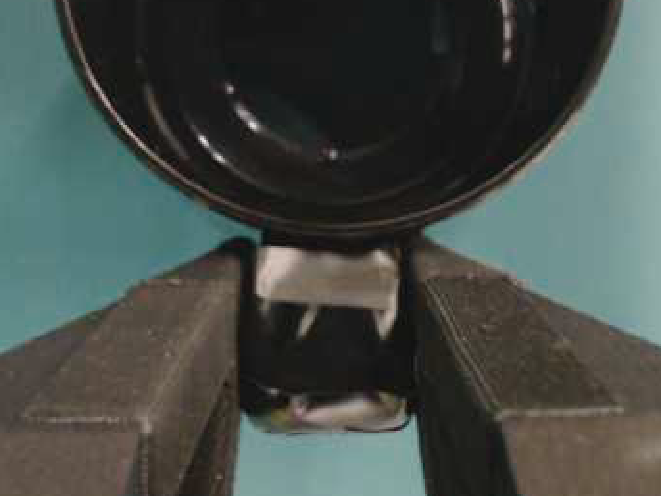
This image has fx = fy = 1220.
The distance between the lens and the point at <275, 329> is 13.6 cm.
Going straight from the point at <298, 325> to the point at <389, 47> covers 4.7 cm.
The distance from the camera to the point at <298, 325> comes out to 13.6 cm.
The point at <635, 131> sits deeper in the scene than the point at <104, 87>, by 7.4 cm.
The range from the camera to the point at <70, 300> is 20.2 cm.
